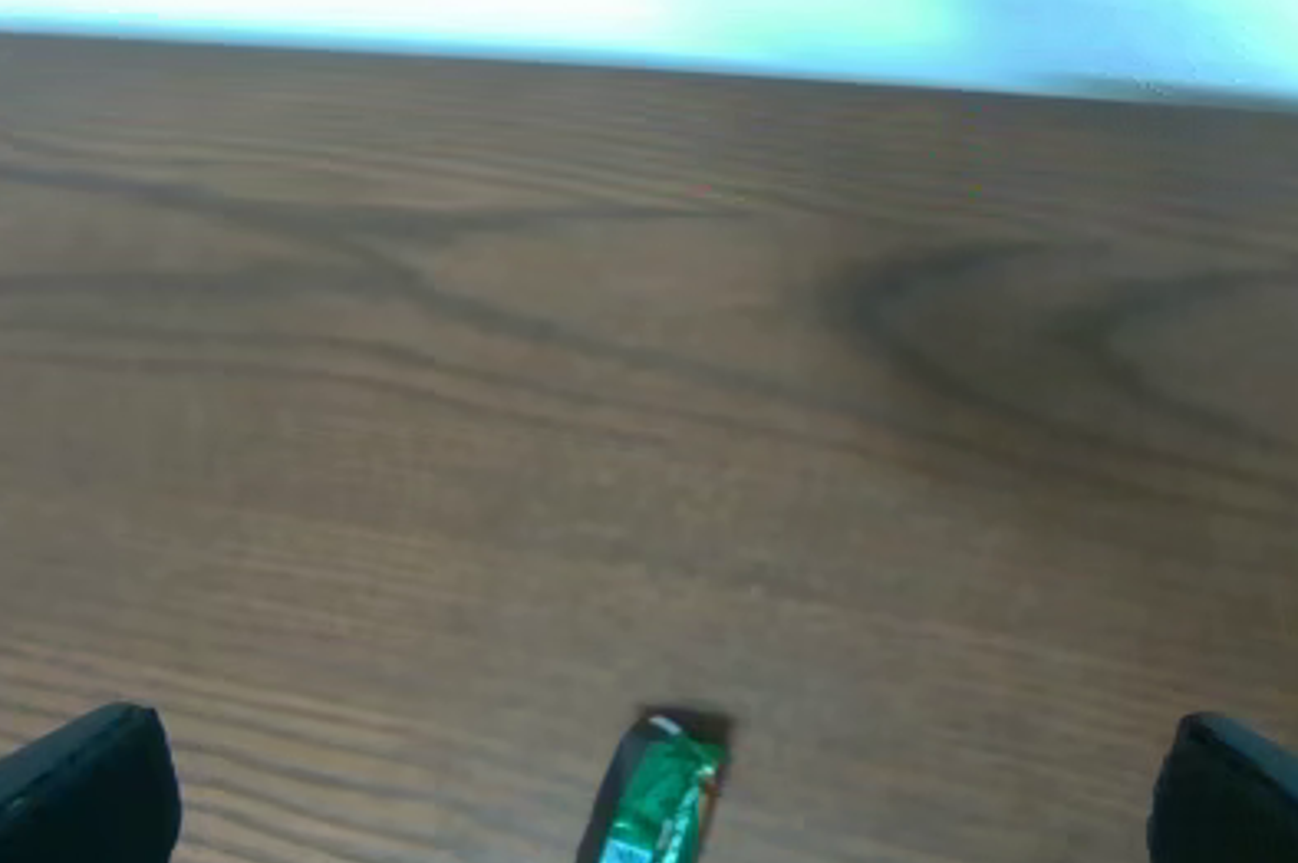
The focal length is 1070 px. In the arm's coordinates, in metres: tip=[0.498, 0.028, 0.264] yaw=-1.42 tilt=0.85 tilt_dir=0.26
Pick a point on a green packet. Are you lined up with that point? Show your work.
Green packet: pixel (640, 838)
Spot straight below the gripper: (753, 813)
Error right in the picture ≈ -0.033 m
Error up in the picture ≈ -0.008 m
Picture right, in the arm's axes = (cos(yaw), sin(yaw)) = (cos(-1.42), sin(-1.42)) = (0.150, -0.989)
Picture up, in the arm's axes = (-sin(yaw), cos(yaw)) = (0.989, 0.150)
Move = error right × picture right + error up × picture up = -0.033 × (0.150, -0.989) + (-0.008) × (0.989, 0.150) = (-0.013, 0.031) m
New position = tip + move = (0.498, 0.028) + (-0.013, 0.031) = (0.485, 0.059) m
Length of the move = √((-0.013)² + 0.031²) = 0.034 m
Lined up (within 0.02 m)? 0.034 ≥ 0.02, so no
